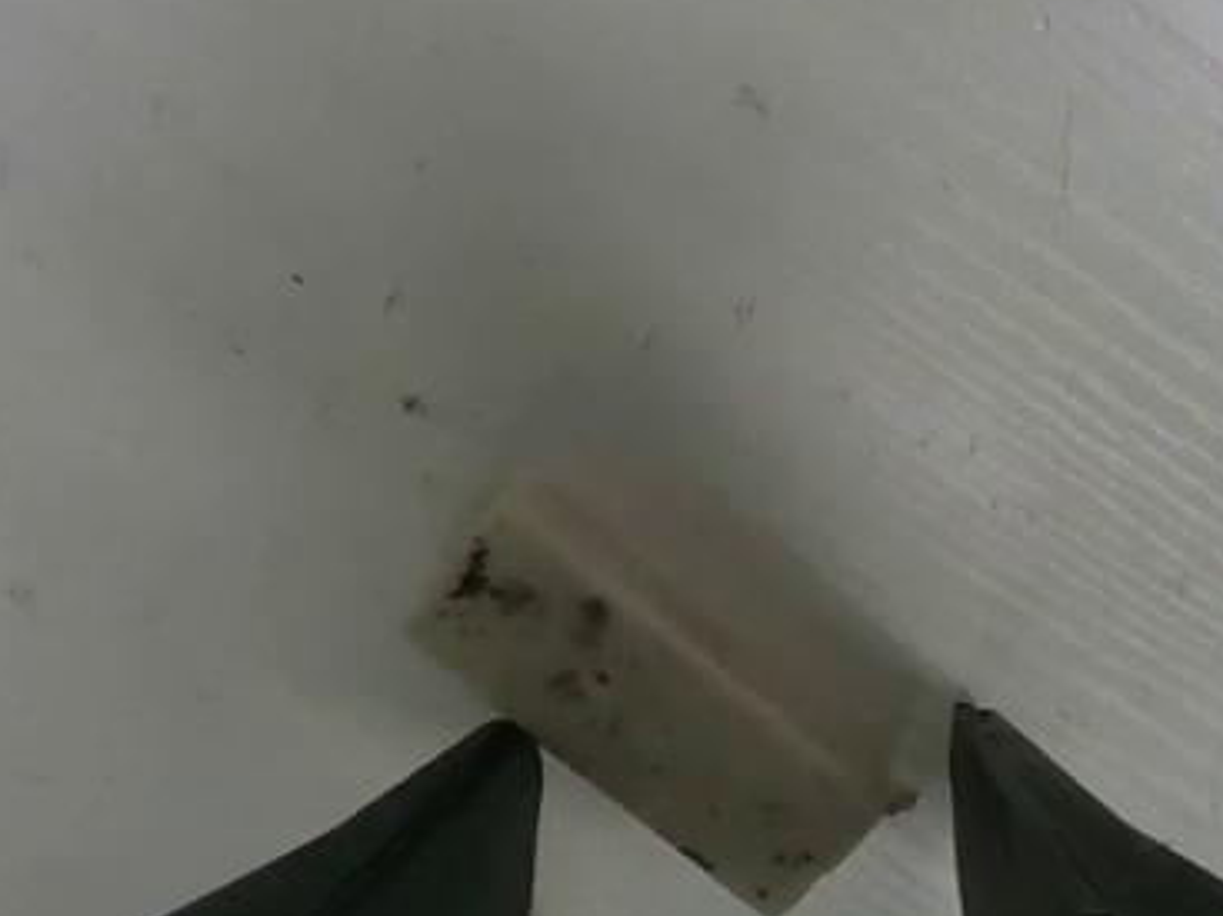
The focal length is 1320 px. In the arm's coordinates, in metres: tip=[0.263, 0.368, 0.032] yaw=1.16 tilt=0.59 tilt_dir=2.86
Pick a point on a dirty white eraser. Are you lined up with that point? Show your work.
Dirty white eraser: at (668, 664)
Going straight down, the gripper lands at: (743, 742)
Error right in the picture ≈ -0.007 m
Error up in the picture ≈ 0.011 m
Picture right, in the arm's axes = (cos(yaw), sin(yaw)) = (cos(1.16), sin(1.16)) = (0.399, 0.917)
Picture up, in the arm's axes = (-sin(yaw), cos(yaw)) = (-0.917, 0.399)
Move = error right · picture right + error up · picture up = -0.007 · (0.399, 0.917) + 0.011 · (-0.917, 0.399) = (-0.013, -0.002) m
Target = tip + move = (0.263, 0.368) + (-0.013, -0.002) = (0.250, 0.366) m
Distance to move = √((-0.013)² + (-0.002)²) = 0.013 m
Lined up (within 0.02 m)? 0.013 < 0.02, so yes
